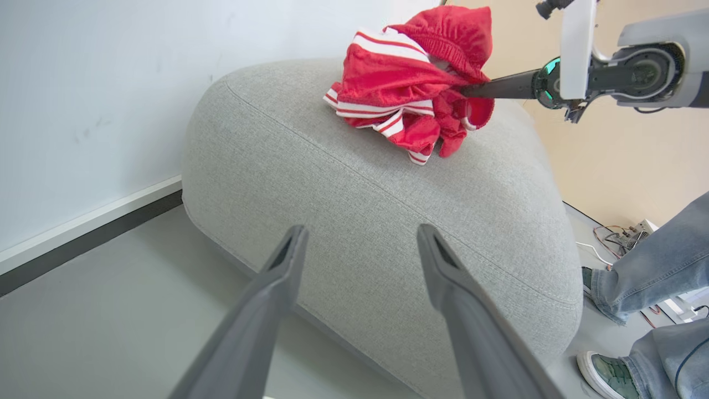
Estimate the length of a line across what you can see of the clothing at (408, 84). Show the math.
Real span: about 14.6 cm
Edge pixels: (406, 22), (411, 161)
Apparent span = sqrt((411 - 406)^2 + (161 - 22)^2) = 139 px
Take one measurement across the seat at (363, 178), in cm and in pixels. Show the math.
Real span: about 52.0 cm
Edge pixels: (218, 81), (579, 324)
Apparent span = sqrt((579 - 218)^2 + (324 - 81)^2) = 435 px
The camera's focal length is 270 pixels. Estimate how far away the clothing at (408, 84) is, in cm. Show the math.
Depth = focal length * real span / apparent span = 270 * 14.6 / 139 = 28.4 cm
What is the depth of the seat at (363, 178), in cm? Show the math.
Depth = focal length * real span / apparent span = 270 * 52.0 / 435 = 32.3 cm
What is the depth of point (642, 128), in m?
1.233
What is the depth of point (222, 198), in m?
0.357
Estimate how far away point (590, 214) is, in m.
1.504
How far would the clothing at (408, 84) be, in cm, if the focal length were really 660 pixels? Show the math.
Depth = focal length * real span / apparent span = 660 * 14.6 / 139 = 69.3 cm
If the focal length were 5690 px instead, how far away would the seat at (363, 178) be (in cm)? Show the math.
Depth = focal length * real span / apparent span = 5690 * 52.0 / 435 = 680.2 cm
